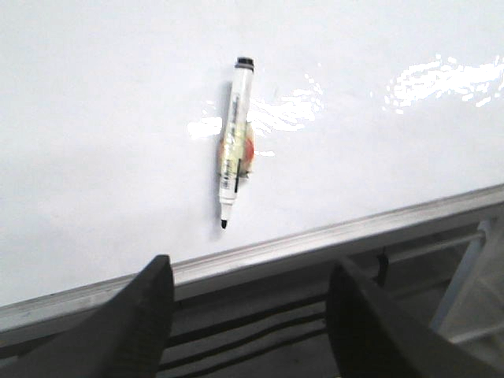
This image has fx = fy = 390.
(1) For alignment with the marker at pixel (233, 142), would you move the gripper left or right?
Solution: Left.
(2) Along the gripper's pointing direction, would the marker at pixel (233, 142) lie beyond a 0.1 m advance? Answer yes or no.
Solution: Yes.
